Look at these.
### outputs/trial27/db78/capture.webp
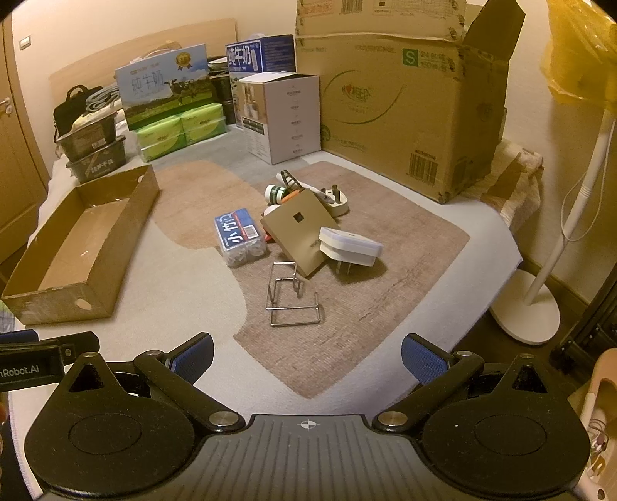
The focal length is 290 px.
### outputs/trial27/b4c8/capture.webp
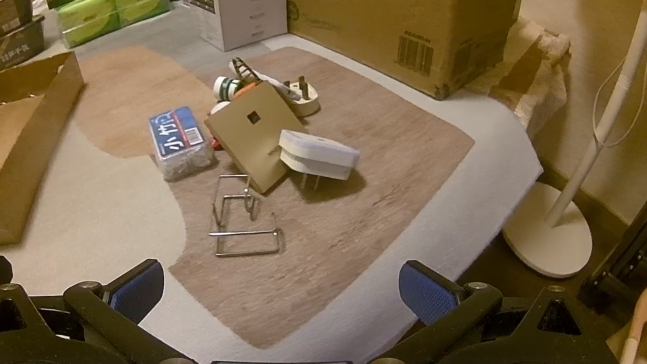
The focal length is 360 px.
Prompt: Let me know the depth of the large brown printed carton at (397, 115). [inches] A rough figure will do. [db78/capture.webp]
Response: approximately 17 inches

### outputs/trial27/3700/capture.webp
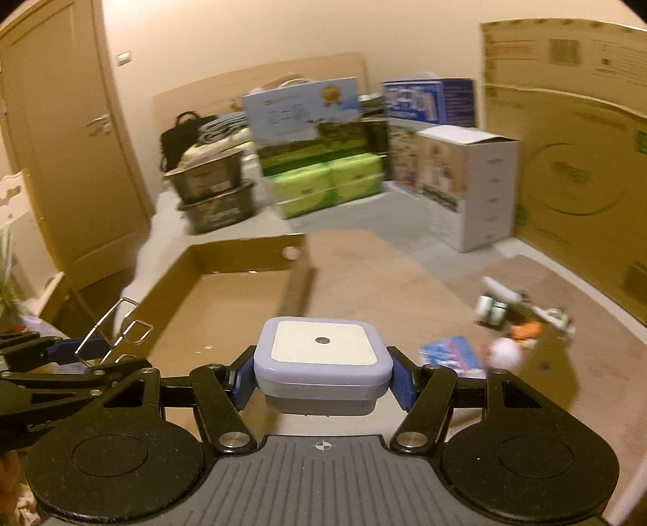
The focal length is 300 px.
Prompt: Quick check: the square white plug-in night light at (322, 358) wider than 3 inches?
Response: no

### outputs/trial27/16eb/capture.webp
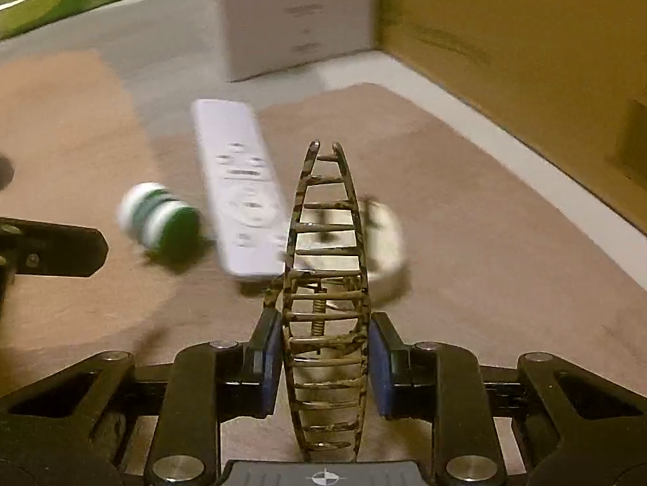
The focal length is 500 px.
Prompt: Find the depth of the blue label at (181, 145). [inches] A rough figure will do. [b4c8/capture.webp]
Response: approximately 14 inches

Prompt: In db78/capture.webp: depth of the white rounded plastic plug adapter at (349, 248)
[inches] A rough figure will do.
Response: approximately 12 inches

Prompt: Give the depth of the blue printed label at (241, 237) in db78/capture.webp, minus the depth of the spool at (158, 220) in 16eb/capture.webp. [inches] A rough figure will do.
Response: 5 inches

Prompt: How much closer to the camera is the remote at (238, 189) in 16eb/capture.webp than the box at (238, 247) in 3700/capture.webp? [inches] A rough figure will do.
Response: 9 inches

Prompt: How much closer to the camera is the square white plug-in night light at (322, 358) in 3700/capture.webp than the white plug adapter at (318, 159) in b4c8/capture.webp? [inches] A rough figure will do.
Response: 8 inches

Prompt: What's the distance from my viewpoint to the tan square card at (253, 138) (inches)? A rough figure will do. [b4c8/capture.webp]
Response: approximately 14 inches

